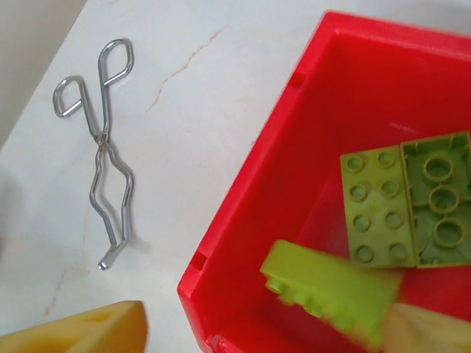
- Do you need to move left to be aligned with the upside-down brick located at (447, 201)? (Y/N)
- N
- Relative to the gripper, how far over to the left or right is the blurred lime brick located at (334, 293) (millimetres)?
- 32 mm right
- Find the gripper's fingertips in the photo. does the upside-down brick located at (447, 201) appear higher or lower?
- higher
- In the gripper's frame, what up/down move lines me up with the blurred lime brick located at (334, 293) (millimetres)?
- 34 mm down
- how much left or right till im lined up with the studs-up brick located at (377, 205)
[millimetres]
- 59 mm right
